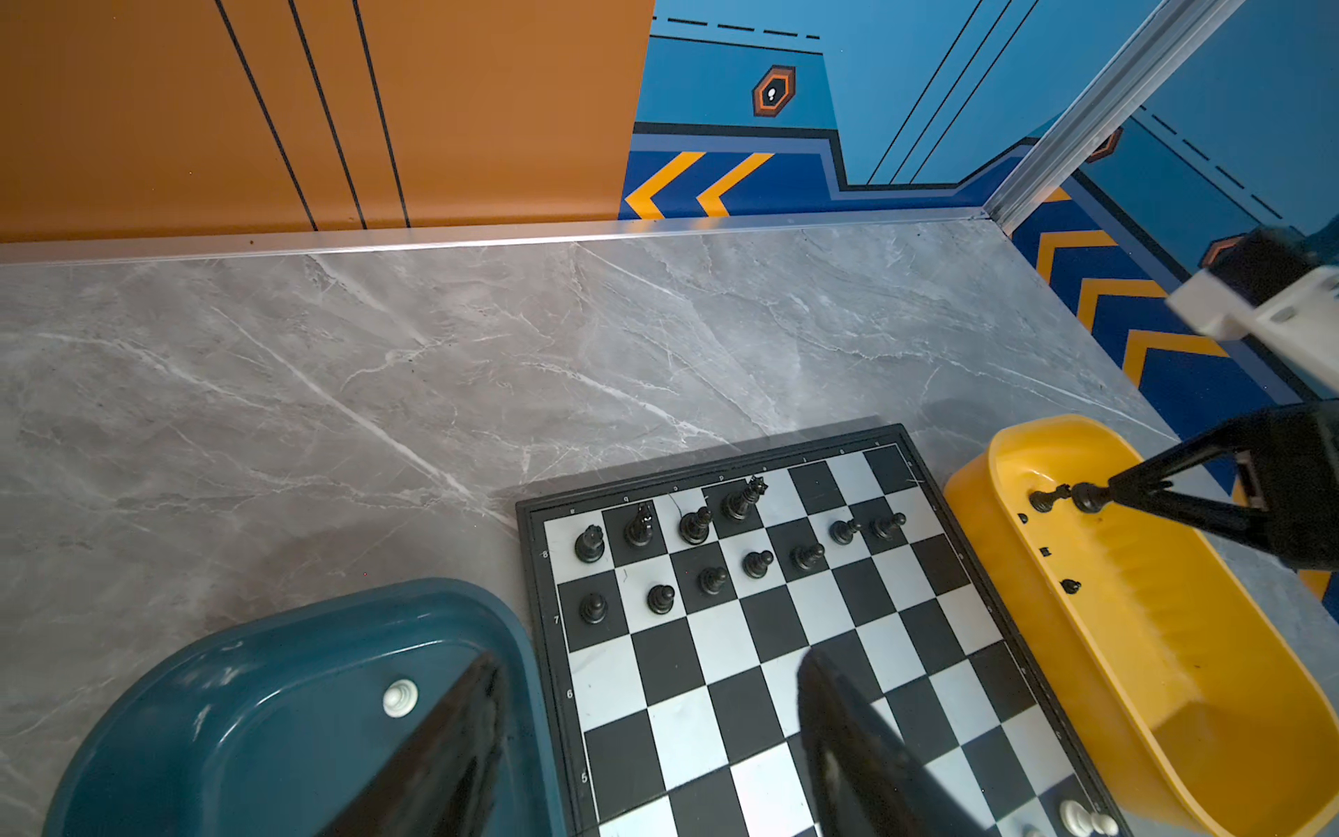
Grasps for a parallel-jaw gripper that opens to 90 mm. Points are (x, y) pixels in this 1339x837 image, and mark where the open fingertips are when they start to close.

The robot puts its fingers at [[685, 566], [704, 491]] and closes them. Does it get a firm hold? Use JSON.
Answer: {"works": true}

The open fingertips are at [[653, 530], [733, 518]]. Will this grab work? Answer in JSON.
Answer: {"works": false, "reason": "blocked"}

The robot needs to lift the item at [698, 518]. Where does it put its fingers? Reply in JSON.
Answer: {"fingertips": [[671, 503], [720, 555]]}

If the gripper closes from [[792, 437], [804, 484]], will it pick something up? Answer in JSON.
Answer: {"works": false, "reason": "misses"}

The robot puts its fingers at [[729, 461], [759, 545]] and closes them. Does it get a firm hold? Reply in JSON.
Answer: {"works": true}

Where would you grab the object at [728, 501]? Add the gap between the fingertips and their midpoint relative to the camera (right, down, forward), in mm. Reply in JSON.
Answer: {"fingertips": [[736, 476], [750, 530]], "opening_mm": 36, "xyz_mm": [60, 59, 318]}

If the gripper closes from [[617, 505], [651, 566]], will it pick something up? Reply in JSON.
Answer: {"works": true}

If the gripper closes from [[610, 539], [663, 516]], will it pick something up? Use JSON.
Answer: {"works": true}

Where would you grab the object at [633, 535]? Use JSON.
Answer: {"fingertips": [[616, 543], [661, 521]]}

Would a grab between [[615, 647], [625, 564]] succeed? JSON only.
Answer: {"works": false, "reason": "slips"}

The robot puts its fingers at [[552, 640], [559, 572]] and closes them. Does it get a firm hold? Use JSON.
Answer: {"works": false, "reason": "misses"}

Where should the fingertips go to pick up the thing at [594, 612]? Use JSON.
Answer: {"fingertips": [[591, 644], [598, 577]]}

